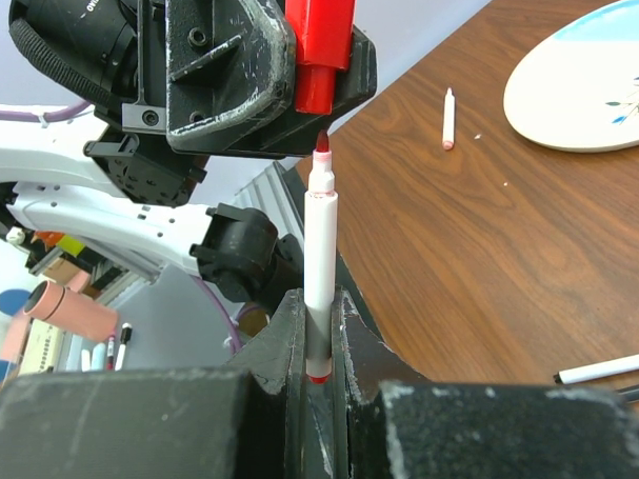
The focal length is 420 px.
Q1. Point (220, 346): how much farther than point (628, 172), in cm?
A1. 19.3 cm.

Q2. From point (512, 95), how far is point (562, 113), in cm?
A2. 6.6 cm.

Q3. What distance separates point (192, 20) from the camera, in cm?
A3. 15.0 cm.

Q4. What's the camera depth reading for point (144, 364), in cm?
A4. 63.6 cm.

